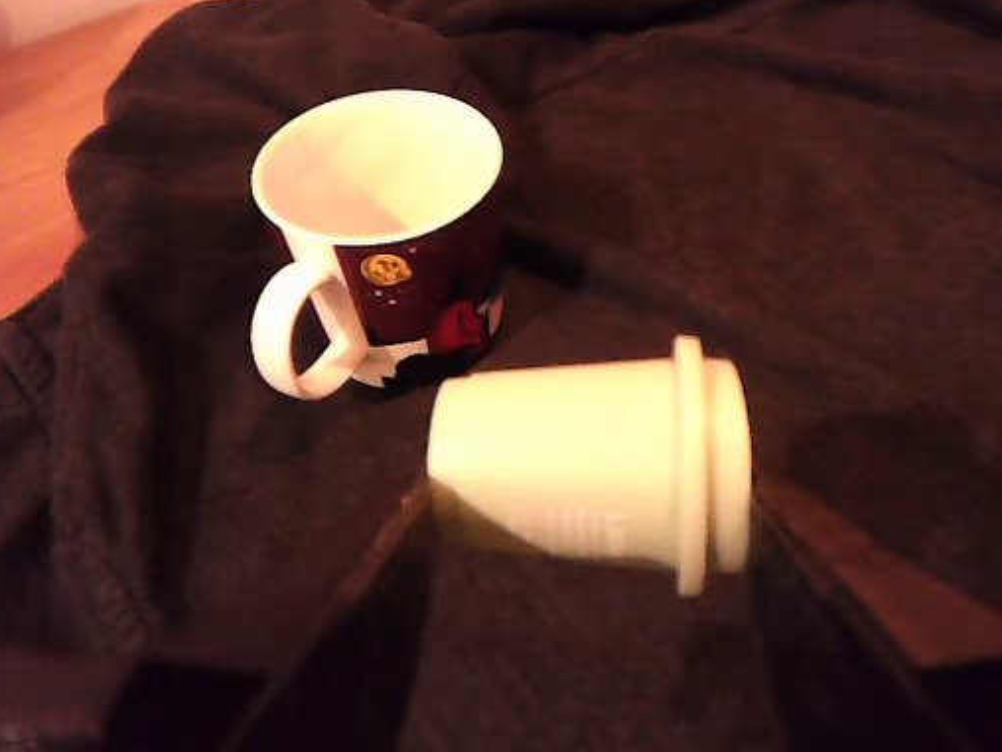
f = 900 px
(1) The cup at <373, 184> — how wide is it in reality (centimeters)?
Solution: approx. 7.0 centimeters
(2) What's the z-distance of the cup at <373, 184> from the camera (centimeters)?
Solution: approx. 32.1 centimeters
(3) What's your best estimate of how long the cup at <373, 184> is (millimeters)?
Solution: approx. 103 millimeters
